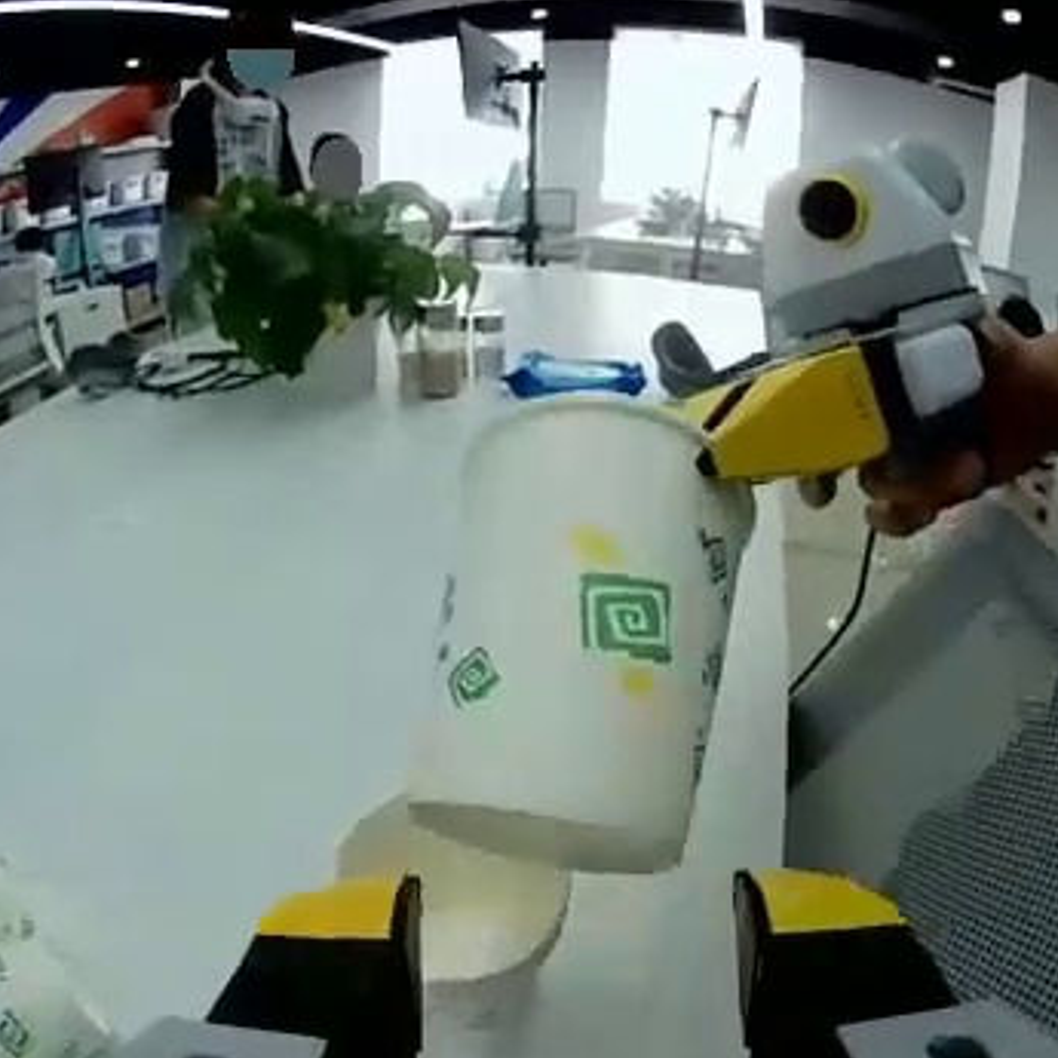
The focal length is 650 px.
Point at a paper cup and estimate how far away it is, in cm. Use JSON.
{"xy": [578, 657], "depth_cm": 11.1}
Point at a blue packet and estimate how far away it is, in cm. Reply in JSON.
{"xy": [538, 375], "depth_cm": 79.7}
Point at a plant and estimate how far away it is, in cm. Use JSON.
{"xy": [286, 268], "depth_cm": 61.3}
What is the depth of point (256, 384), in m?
0.864
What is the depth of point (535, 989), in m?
0.233
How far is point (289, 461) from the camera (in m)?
0.638
